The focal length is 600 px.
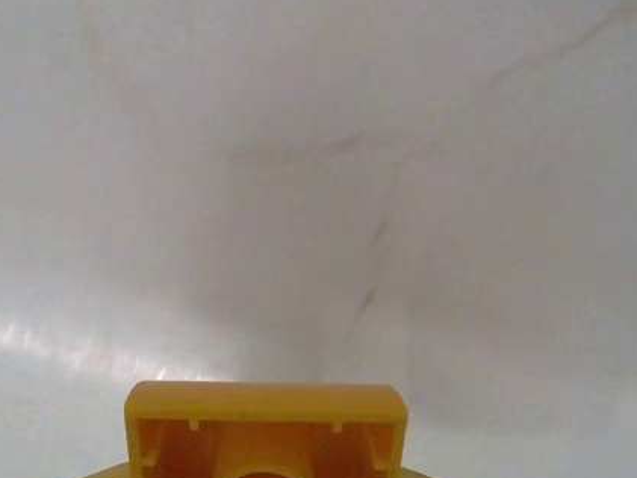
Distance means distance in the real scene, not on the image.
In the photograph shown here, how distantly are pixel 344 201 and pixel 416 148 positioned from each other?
18 millimetres

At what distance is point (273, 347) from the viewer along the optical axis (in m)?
0.135

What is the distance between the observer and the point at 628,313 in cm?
13.4

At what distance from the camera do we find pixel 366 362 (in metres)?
0.136

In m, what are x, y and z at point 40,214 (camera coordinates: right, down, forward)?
(-0.062, -0.006, 0.128)

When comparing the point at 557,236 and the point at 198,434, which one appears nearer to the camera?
the point at 198,434

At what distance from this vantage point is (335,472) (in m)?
0.083

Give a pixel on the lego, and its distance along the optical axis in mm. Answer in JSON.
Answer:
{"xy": [265, 450], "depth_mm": 74}

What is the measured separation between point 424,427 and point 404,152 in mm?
63

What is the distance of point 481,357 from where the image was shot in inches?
5.35

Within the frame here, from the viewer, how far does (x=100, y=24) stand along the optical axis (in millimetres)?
121

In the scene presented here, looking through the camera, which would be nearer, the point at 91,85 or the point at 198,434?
the point at 198,434

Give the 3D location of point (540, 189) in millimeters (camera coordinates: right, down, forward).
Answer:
(46, -10, 129)

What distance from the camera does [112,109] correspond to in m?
0.124

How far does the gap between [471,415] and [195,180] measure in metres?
0.082

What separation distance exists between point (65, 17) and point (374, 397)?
0.327 ft

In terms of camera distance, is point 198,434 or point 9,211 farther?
point 9,211

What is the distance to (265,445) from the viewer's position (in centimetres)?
7.5
